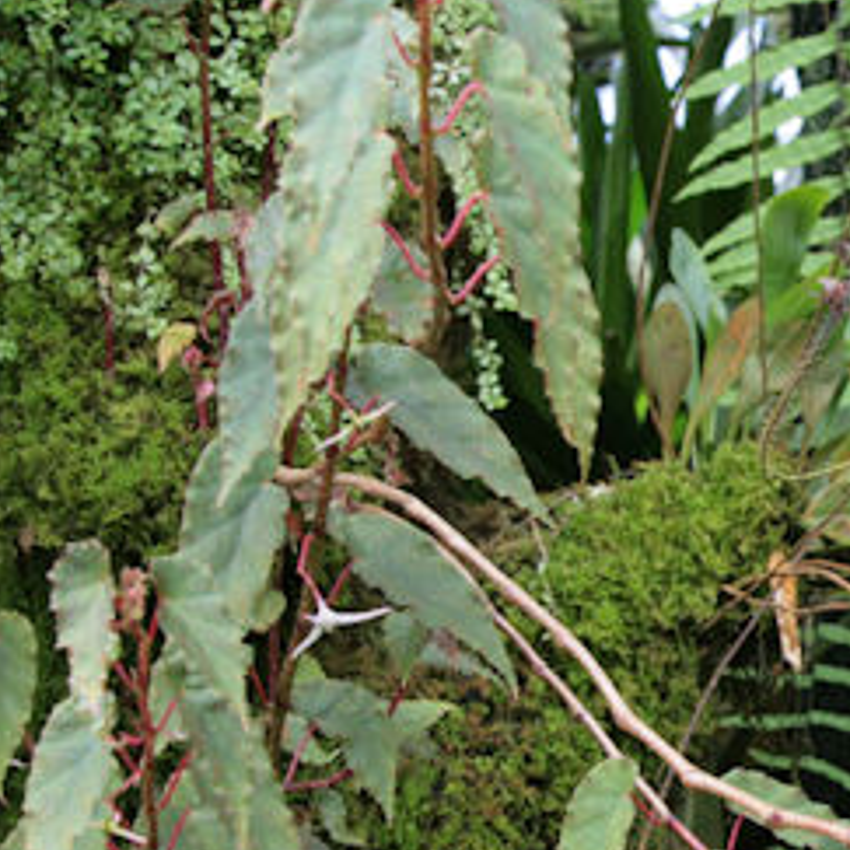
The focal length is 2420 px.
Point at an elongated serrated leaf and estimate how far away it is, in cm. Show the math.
Position in the image: (540, 232)
Edge pixels: (501, 36), (585, 459)
Apparent size = sqrt((585 - 501)^2 + (459 - 36)^2) = 431 px
Actual size: about 11.5 cm
Distance = focal length * actual size / apparent size = 2420 * 11.5 / 431 = 64.6 cm
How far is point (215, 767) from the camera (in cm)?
70.6
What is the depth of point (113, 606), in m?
0.731
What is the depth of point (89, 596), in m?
0.715
